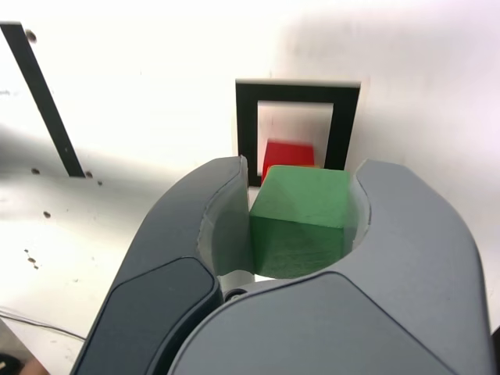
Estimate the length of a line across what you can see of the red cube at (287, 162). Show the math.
Physical span ≈ 4.0 cm
Endpoints: (263, 160), (313, 166)
Apparent span = √((313 - 263)² + (166 - 160)²) = 50 px
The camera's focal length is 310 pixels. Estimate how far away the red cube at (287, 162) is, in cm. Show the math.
Depth = focal length · physical span / apparent span = 310 · 4.0 / 50 = 24.8 cm
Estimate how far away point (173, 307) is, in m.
0.065
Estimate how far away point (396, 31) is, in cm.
20.7
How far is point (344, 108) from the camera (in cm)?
24.4
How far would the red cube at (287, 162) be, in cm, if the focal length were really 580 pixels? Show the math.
Depth = focal length · physical span / apparent span = 580 · 4.0 / 50 = 46.4 cm
